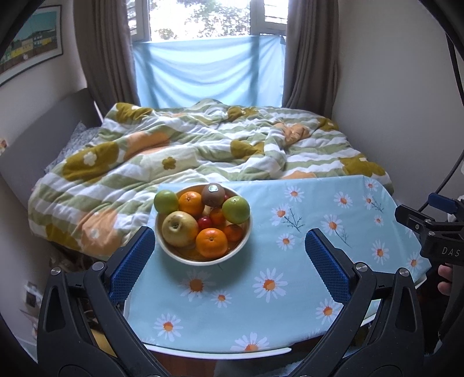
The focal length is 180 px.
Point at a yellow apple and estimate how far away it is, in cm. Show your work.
Location: (180, 228)
Opposite edges: (162, 222), (196, 236)
Span in pixels = √((196 − 162)² + (236 − 222)²) = 37 px
Physical span ≈ 6.7 cm
Distance = focal length × physical span ÷ span in pixels = 180 × 6.7 ÷ 37 = 32.6 cm
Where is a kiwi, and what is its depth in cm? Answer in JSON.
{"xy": [213, 195], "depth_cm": 36.1}
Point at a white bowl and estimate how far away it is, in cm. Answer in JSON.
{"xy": [185, 258], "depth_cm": 30.3}
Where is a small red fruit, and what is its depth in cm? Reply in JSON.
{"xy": [205, 222], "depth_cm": 34.4}
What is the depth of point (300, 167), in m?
0.79
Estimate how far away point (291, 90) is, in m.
1.34
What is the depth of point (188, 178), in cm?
73.9
